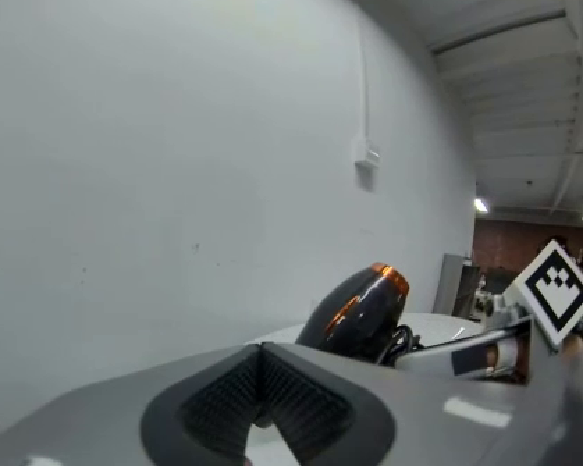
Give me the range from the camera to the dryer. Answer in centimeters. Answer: 19.7
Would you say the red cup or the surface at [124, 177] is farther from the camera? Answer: not found
